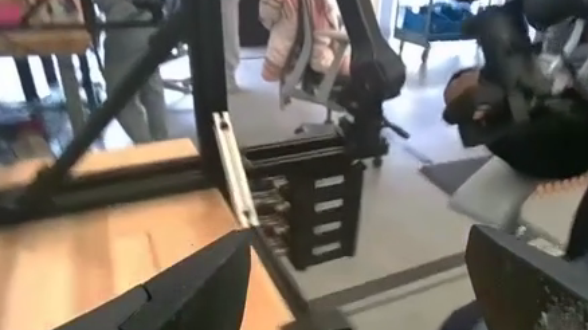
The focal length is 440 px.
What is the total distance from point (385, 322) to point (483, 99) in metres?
1.24

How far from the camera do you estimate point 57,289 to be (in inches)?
17.00

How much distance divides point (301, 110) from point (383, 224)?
107.7 cm

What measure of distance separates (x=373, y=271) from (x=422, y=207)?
59.2 cm

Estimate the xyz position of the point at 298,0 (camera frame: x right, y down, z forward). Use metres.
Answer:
(0.025, -0.775, 2.056)

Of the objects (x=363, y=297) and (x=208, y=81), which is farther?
(x=363, y=297)

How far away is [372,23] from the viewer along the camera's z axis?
0.61 meters

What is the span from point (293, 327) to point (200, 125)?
295mm

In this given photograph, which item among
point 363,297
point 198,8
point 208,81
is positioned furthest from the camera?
point 363,297

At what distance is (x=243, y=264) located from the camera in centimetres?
9.8

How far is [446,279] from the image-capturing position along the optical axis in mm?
1712

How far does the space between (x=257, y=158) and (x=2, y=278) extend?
1.085ft

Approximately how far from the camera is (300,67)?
7.385 ft

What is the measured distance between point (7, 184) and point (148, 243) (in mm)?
225

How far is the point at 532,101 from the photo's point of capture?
447 mm

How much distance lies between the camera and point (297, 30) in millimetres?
2137

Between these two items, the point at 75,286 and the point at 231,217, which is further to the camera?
the point at 231,217

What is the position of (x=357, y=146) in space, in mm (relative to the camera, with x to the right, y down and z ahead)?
(101, -29, 683)

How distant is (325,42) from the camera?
2.18 meters

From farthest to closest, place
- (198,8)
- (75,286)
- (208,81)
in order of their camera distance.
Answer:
(208,81)
(198,8)
(75,286)

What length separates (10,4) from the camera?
1.64m

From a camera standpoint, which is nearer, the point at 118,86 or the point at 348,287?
the point at 118,86

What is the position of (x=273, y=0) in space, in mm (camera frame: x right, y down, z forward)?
(-94, -770, 2051)
